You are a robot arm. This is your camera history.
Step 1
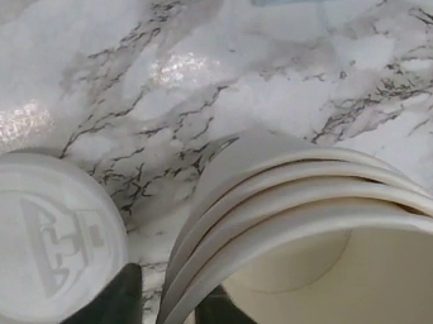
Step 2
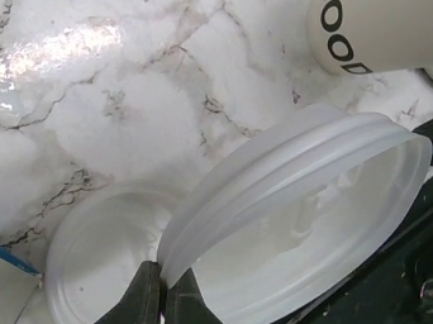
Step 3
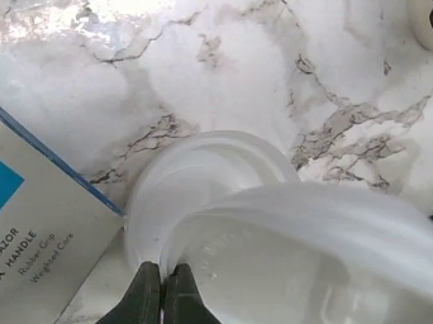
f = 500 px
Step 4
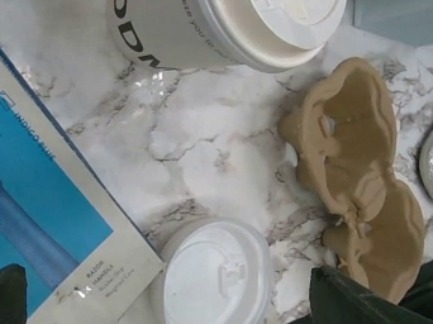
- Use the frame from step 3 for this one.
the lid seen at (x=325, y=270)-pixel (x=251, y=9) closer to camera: the lid seen at (x=325, y=270)
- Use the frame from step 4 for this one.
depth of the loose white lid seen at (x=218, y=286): 33.1 cm
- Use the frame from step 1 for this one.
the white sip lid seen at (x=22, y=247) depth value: 22.3 cm
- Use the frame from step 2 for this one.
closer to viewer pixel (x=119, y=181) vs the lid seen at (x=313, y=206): the lid seen at (x=313, y=206)
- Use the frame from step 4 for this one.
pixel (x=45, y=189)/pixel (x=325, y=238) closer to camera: pixel (x=45, y=189)
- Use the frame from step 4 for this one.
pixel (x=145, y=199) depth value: 31.6 cm
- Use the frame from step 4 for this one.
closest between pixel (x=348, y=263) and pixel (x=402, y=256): pixel (x=348, y=263)
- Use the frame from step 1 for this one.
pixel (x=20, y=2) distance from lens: 23.0 cm
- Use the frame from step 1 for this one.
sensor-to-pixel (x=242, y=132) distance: 25.8 cm
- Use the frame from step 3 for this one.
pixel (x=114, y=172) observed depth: 21.8 cm
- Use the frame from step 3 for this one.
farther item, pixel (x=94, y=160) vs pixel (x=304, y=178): pixel (x=304, y=178)
